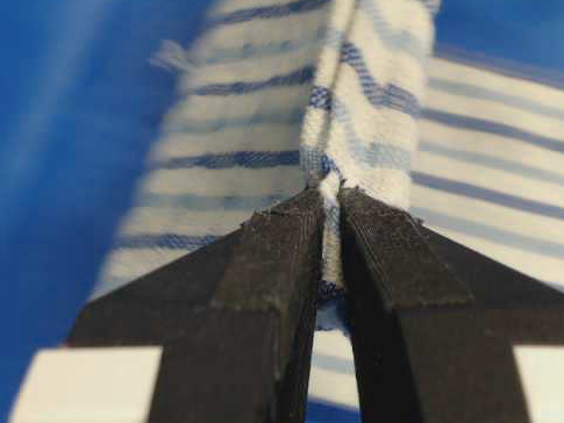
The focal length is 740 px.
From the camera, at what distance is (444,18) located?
0.276 meters

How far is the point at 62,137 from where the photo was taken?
255 mm

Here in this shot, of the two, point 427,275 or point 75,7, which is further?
point 75,7

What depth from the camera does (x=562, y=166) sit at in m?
0.255

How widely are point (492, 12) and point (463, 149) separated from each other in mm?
61

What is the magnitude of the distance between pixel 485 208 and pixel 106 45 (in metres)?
0.147

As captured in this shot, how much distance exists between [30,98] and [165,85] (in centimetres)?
4.7

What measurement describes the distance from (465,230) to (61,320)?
133mm

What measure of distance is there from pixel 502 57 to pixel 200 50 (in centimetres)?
11.1

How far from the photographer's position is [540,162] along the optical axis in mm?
255

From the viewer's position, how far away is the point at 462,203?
0.249 m

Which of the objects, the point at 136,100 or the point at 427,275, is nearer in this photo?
the point at 427,275

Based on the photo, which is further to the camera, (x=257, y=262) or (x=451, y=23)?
(x=451, y=23)

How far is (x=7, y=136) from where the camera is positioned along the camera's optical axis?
255 mm

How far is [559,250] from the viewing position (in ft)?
0.801

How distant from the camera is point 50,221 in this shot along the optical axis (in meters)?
0.245

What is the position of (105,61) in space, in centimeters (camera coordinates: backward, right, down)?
(-26.6, -6.4, -5.4)

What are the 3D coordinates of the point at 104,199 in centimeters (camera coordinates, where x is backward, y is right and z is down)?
(-24.8, -5.9, -0.4)

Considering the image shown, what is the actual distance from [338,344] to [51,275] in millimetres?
94

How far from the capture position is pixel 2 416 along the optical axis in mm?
223

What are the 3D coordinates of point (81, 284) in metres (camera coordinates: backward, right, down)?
(-0.238, -0.063, 0.023)
